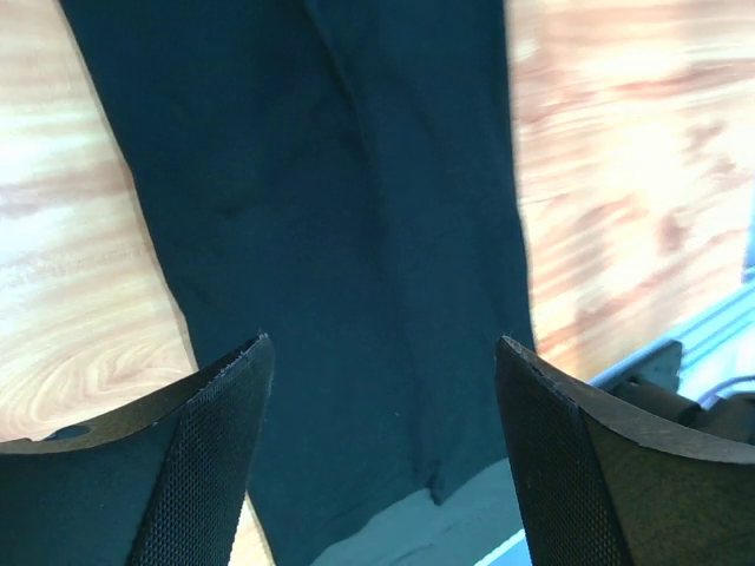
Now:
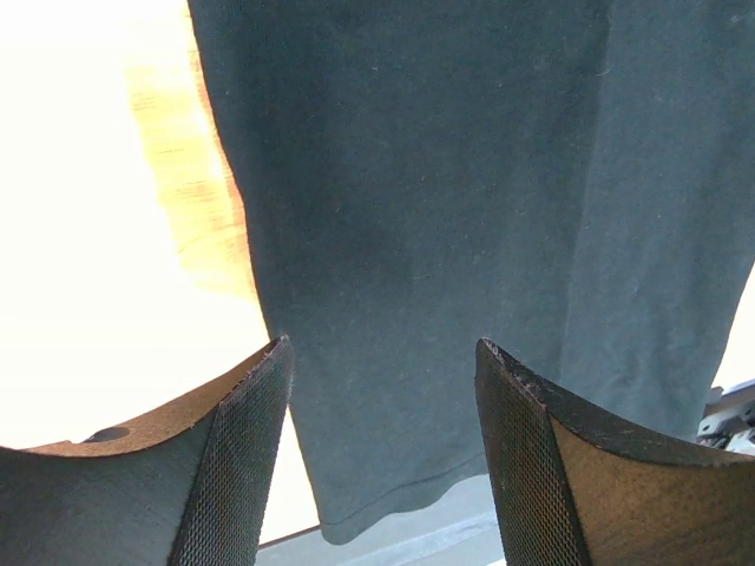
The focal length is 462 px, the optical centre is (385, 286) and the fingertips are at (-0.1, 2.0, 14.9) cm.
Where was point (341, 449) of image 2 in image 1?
[278, 487]
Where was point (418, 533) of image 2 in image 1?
[362, 564]
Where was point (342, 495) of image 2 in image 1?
[287, 528]
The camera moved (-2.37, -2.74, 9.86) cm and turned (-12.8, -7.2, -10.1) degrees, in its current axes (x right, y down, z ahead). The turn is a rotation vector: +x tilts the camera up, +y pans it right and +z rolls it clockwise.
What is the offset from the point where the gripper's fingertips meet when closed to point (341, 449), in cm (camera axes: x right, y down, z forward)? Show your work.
Match in image 1: (278, 487)
Lens distortion: small
Corrected for the turn = (278, 487) rotated by (12.8, 7.2, 10.1) degrees = (321, 356)
Parallax in y = 356 - 449 = -93 px
Pixels from centre = 356 - 286 = 70 px
Depth = (focal length * move down - pixels from centre * move ahead) / parallax = (462 * (-2.74) - 70 * 9.86) / (-93) = (-1265.88 - 690.2) / (-93) = -1956.08 / (-93) = 21.0 cm
Right of the camera = (x - centre x) * depth / focal length = (341 - 385) * 21.0 / 462 = -2.0 cm
Down from the camera = (y - centre y) * depth / focal length = (449 - 286) * 21.0 / 462 = 7.4 cm
Offset = (right, down, depth) - fingertips = (-2.0, 7.4, 21.0) - (-0.1, 2.0, 14.9) = (-1.9, 5.4, 6.1) cm
Between the fingers? no
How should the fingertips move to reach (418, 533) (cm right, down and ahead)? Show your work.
Match in image 1: (362, 564)
Lens distortion: small
Corrected for the turn = (362, 564) rotated by (12.8, 7.2, 10.1) degrees = (384, 435)
Parallax in y = 435 - 533 = -98 px
Pixels from centre = 435 - 286 = 149 px
Depth = (focal length * move down - pixels from centre * move ahead) / parallax = (462 * (-2.74) - 149 * 9.86) / (-98) = (-1265.88 - 1469.14) / (-98) = -2735.02 / (-98) = 27.9 cm
Right of the camera ~ 2.0 cm
Down from the camera ~ 15.1 cm
Offset = (right, down, depth) - fingertips = (2.0, 15.1, 27.9) - (-0.1, 2.0, 14.9) = (2.1, 13.1, 13.0) cm
Between the fingers? no
